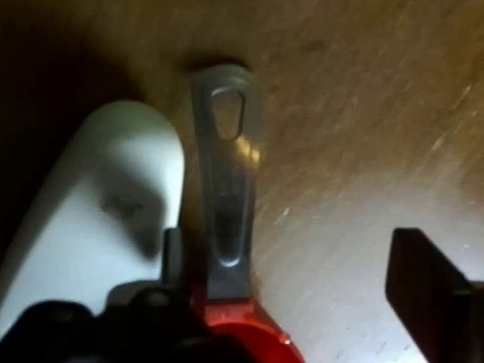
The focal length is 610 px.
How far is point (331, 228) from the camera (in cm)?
20.2
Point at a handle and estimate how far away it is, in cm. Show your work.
Position in the image: (230, 155)
Edge pixels: (223, 64), (237, 299)
Size in the image = sqrt((237 - 223)^2 + (299 - 64)^2) = 235 px
True size: about 6.6 cm
Depth = focal length * true size / size in the image = 610 * 6.6 / 235 = 17.1 cm
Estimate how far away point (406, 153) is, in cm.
19.1
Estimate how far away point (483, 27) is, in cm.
17.4
